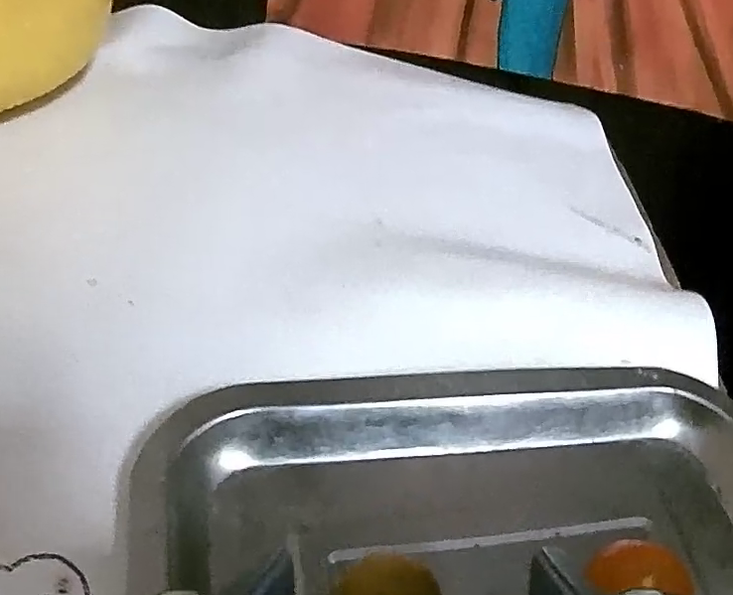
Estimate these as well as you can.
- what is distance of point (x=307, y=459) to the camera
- 21.6 centimeters
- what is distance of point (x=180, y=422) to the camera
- 20.9 centimeters
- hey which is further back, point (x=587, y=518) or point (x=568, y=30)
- point (x=568, y=30)
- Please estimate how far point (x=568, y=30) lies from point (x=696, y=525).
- 64.0 centimeters
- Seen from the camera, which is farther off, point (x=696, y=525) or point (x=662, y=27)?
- point (x=662, y=27)
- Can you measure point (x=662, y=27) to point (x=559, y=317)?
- 58.8 centimeters
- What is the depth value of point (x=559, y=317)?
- 28.7 centimeters
